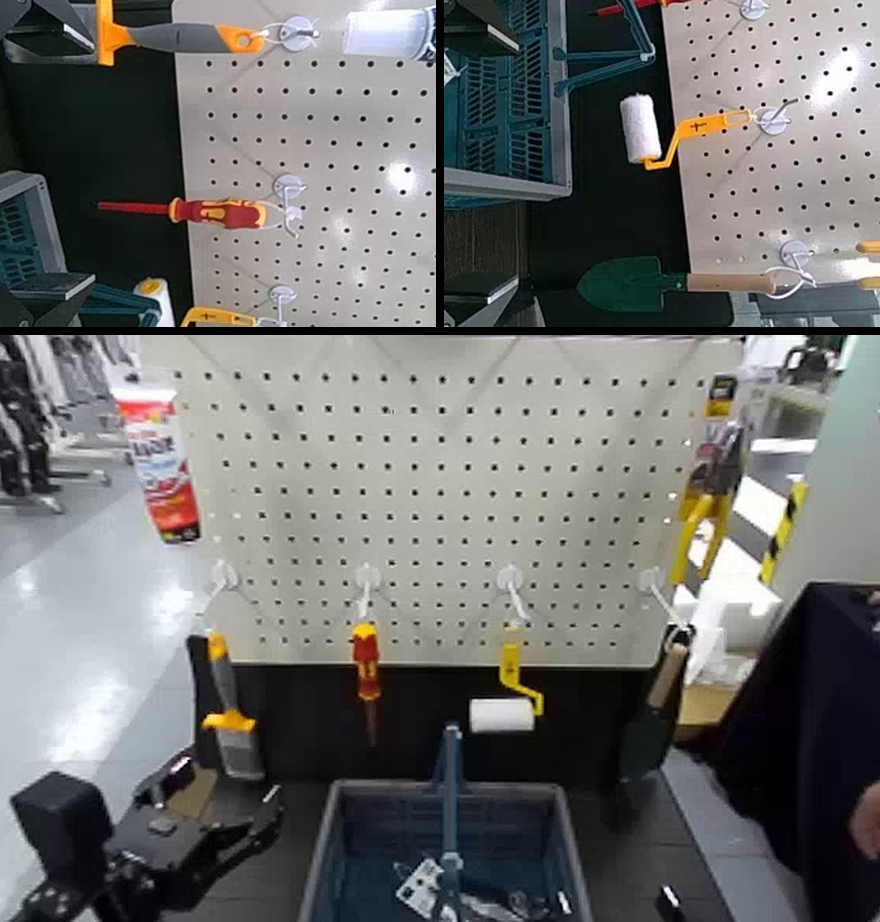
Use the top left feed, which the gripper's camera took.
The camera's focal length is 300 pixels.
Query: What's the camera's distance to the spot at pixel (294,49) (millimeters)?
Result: 307 mm
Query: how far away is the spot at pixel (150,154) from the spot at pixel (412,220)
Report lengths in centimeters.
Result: 34.6 cm
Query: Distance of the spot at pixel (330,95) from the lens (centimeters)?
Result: 31.8 cm
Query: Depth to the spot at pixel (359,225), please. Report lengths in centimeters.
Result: 36.3 cm
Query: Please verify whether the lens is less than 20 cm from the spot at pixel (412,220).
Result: No
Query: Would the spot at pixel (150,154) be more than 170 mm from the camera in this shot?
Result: Yes
